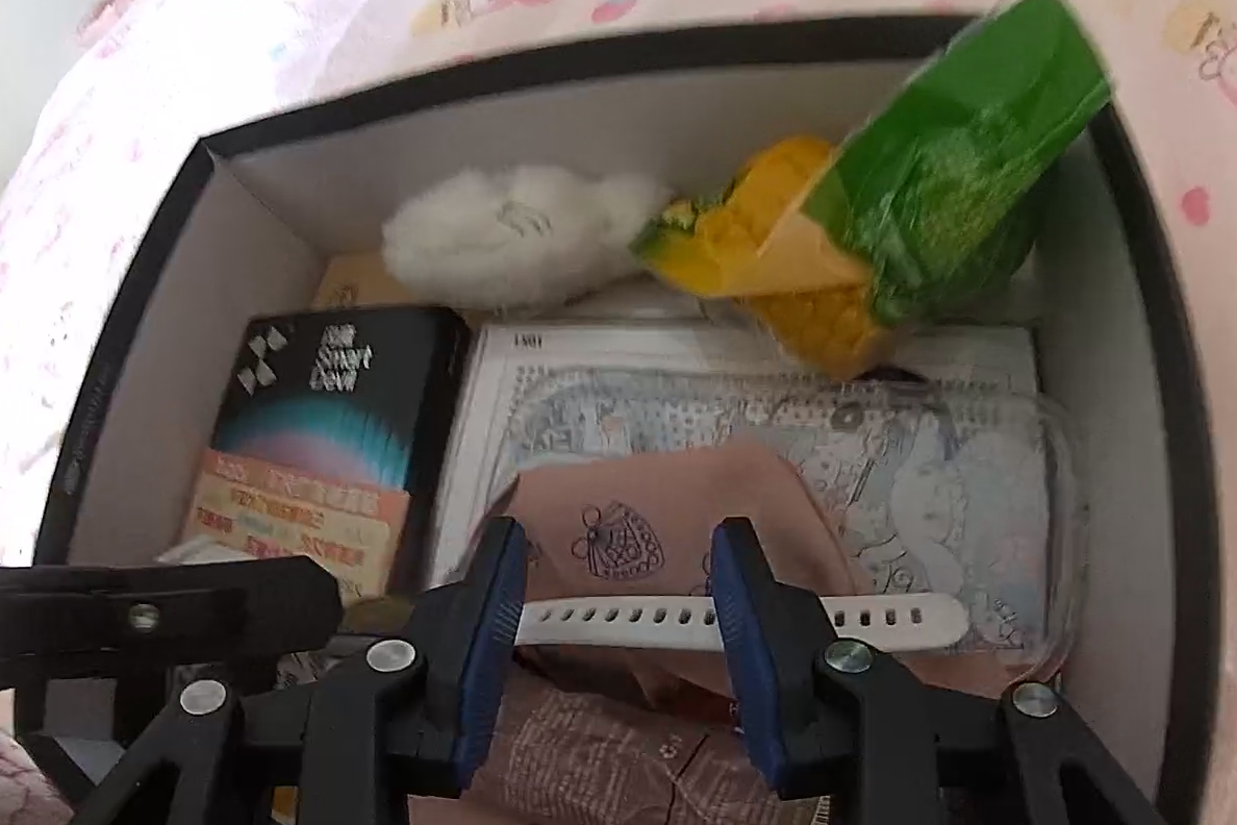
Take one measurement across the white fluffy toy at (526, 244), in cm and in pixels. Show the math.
True size: about 4.3 cm
Edges: (526, 165), (526, 309)
Apparent size = 309 - 165 = 144 px
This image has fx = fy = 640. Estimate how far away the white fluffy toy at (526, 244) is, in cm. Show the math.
Depth = focal length * true size / apparent size = 640 * 4.3 / 144 = 19.1 cm
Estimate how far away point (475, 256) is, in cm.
17.8
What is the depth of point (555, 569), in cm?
13.5
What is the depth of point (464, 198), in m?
0.183
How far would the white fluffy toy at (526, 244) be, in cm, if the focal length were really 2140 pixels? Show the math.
Depth = focal length * true size / apparent size = 2140 * 4.3 / 144 = 63.9 cm
